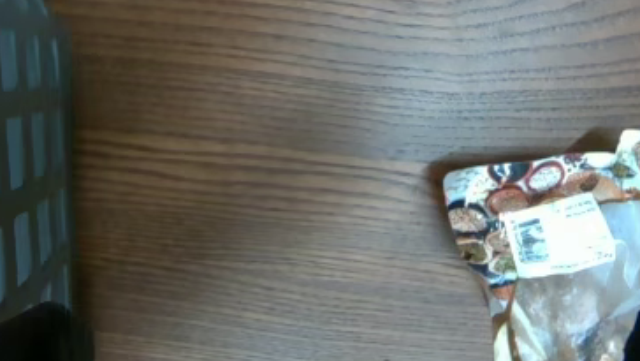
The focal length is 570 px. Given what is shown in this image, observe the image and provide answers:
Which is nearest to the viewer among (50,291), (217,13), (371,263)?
(50,291)

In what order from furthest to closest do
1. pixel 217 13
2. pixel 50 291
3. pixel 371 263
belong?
1. pixel 371 263
2. pixel 217 13
3. pixel 50 291

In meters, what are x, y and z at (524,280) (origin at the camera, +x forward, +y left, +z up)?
(0.303, -0.109, -0.053)

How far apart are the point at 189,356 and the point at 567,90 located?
26.2cm

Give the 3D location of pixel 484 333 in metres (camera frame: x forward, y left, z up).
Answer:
(0.336, -0.096, -0.089)

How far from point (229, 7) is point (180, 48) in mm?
34

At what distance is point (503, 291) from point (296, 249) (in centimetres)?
11.6

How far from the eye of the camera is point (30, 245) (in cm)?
24.6

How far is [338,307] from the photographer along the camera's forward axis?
334mm

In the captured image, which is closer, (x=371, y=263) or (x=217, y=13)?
(x=217, y=13)

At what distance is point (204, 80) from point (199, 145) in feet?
0.117

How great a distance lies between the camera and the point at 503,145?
316 mm

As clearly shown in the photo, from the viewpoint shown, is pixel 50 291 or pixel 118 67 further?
pixel 118 67

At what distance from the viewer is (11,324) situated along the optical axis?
8.7 centimetres

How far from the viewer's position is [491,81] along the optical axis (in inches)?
12.21

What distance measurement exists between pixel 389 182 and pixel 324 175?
3.7 centimetres

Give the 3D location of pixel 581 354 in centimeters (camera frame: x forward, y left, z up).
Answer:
(31.4, -14.4, -9.6)

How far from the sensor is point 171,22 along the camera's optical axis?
1.004 ft

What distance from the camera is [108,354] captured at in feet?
1.115

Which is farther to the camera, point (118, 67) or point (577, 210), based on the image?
point (118, 67)

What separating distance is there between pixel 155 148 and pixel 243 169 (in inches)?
1.93

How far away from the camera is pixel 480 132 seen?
1.034 ft

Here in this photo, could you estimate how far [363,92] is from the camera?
1.023 feet
